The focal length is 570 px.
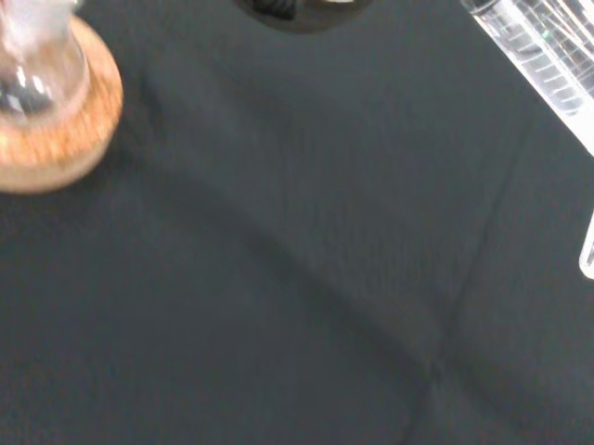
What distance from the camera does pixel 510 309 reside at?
0.361 metres

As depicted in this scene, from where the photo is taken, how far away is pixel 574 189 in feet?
1.436

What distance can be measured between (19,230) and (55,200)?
0.064ft

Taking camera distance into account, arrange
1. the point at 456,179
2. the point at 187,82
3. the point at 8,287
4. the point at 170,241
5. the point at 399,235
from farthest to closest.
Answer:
1. the point at 456,179
2. the point at 399,235
3. the point at 187,82
4. the point at 170,241
5. the point at 8,287

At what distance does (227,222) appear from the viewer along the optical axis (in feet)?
0.933

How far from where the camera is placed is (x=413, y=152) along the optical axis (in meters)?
0.367

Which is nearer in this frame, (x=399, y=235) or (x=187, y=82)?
(x=187, y=82)

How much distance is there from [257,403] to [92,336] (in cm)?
7.9

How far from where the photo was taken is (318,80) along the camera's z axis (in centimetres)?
34.8

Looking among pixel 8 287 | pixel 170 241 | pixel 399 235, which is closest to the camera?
pixel 8 287

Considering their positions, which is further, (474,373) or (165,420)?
(474,373)

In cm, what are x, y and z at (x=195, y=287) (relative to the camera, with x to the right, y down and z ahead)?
(-4.9, 3.0, 26.4)

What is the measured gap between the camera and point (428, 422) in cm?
30.2

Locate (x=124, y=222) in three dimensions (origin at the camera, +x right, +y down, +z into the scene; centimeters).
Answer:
(-7.9, 0.0, 25.9)

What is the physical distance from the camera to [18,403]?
0.706 ft

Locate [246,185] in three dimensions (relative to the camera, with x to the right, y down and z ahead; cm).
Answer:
(-2.8, -2.0, 29.7)

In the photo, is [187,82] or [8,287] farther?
[187,82]

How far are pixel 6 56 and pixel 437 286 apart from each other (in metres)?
0.249

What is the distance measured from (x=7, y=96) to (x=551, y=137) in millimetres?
386

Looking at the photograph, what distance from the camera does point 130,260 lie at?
254 mm

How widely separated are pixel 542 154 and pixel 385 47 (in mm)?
150

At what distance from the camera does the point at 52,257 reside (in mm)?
239

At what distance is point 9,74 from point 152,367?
0.422 feet
